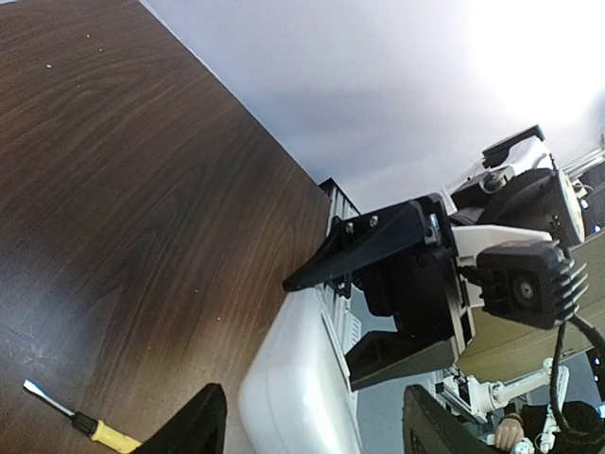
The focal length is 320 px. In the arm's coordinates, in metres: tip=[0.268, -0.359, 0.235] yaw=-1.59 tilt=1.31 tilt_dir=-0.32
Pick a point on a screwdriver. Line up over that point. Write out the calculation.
Screwdriver: pixel (95, 429)
Going straight down, the gripper lands at: (115, 420)
Offset right in the picture ≈ -0.018 m
Offset up in the picture ≈ -0.015 m
Picture right, in the arm's axes = (cos(yaw), sin(yaw)) = (cos(-1.59), sin(-1.59)) = (-0.019, -1.000)
Picture up, in the arm's axes = (-sin(yaw), cos(yaw)) = (1.000, -0.019)
Move = offset right · picture right + offset up · picture up = -0.018 · (-0.019, -1.000) + (-0.015) · (1.000, -0.019) = (-0.015, 0.018) m
Target = tip + move = (0.268, -0.359) + (-0.015, 0.018) = (0.253, -0.341) m
Length of the move = √((-0.015)² + 0.018²) = 0.023 m
Lined up to begin with (within 0.02 m)? 0.023 ≥ 0.02, so no
